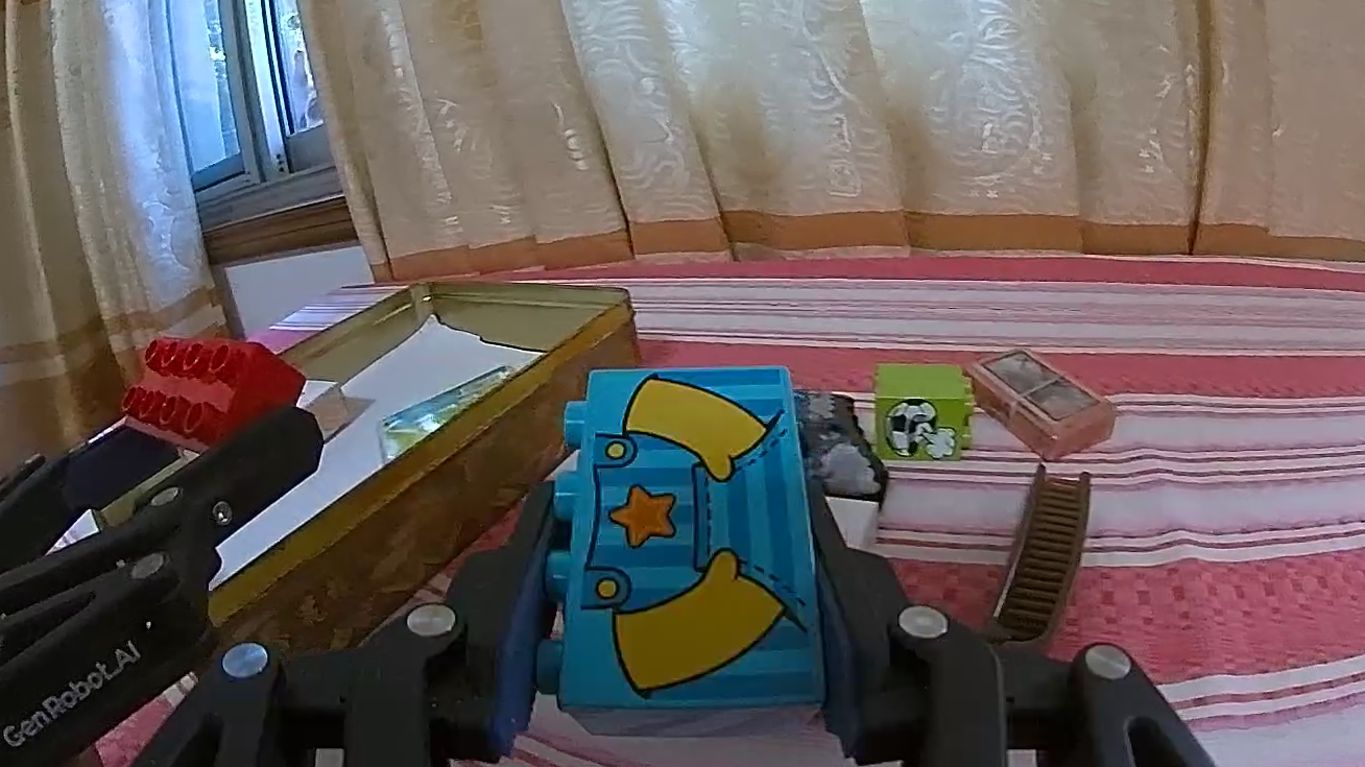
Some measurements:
**Before I do anything, I need to know how wide the blue toy brick located at <690, 596> is. In inches, please. Digits only.**
1.5

**From where this photo was taken, how far away is the blue toy brick located at <690, 596>, in inches? Digits only.**
3.5

**distance from camera to the green cube located at <922, 403>, in inches? Digits only.**
9.7

